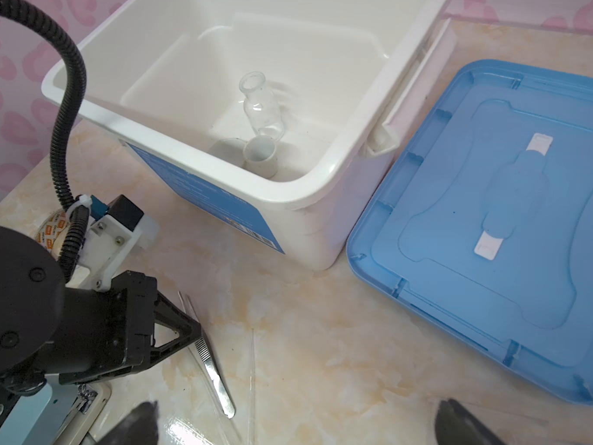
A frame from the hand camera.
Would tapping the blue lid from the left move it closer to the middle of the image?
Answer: no
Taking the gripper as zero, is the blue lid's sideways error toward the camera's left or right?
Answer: right
